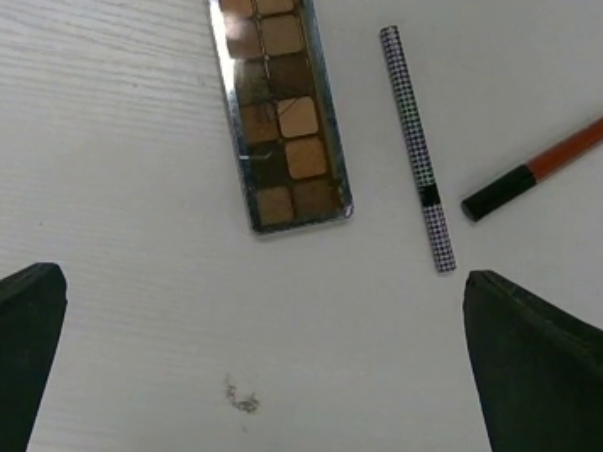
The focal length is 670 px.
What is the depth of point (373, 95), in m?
0.340
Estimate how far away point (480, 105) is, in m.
0.350
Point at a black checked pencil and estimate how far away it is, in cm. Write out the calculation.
Position in the image: (390, 34)
Edges: (387, 27), (448, 273)
Size in the image = √((448 − 387)² + (273 − 27)²) = 253 px
Physical size ≈ 13.0 cm
Distance from the camera = focal length × physical size / size in the image = 670 × 13.0 / 253 = 34.4 cm
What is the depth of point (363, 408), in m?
0.330
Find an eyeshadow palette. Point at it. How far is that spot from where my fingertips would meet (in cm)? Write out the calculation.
Where the fingertips would meet: at (260, 280), depth ≈ 14.9 cm
Eyeshadow palette: at (293, 173), depth ≈ 32.6 cm
Ahead = object depth − fingertip depth = 32.6 − 14.9 = 17.7 cm
Right of the fingertips ≈ 1.0 cm
Down from the fingertips ≈ -3.2 cm
Distance = √(ahead² + right² + down²) = √(17.7² + 1.0² + (-3.2)²) = 18.0 cm
